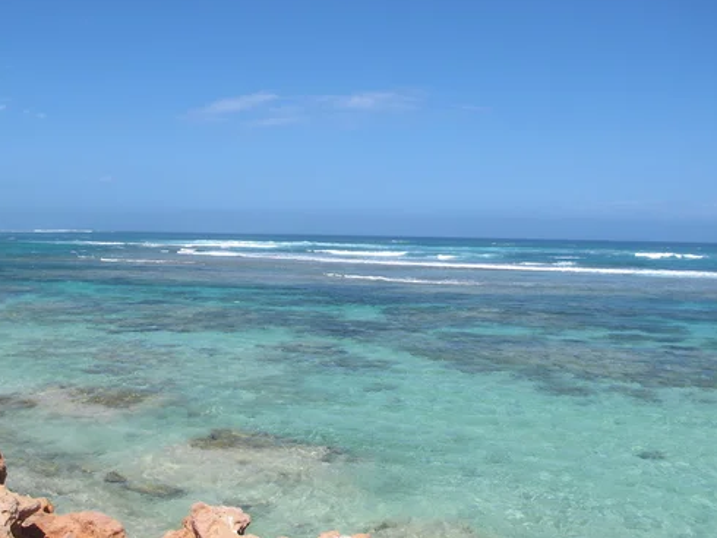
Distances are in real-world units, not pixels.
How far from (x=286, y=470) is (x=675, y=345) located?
10.8m

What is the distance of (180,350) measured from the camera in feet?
40.8

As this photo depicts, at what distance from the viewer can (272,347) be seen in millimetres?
13014

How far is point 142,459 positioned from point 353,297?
16.0 metres

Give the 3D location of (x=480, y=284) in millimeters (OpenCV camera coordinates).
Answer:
(5305, 681, 28886)

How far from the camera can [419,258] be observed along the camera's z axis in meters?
52.7

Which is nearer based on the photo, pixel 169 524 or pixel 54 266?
pixel 169 524

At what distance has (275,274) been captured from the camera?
3274 centimetres

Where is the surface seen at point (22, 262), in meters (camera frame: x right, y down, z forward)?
(-19.59, -0.38, 37.74)

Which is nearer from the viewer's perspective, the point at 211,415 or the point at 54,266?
the point at 211,415

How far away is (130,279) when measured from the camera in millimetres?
27510

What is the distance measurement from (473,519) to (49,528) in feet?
11.3

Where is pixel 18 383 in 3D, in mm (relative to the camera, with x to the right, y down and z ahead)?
(-5001, 1690, 9469)

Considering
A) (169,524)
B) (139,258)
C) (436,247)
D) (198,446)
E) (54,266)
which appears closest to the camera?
(169,524)

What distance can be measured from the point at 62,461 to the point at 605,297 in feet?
70.2

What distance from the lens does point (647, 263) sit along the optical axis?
161ft

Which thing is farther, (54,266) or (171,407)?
(54,266)

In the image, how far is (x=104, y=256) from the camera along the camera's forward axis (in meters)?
47.0

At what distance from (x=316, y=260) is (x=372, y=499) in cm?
4044

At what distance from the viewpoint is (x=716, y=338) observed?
15.6 meters

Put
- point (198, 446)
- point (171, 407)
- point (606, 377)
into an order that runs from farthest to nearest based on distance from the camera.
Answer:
point (606, 377)
point (171, 407)
point (198, 446)

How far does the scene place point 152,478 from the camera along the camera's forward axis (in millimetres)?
6264

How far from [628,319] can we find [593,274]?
20.1m
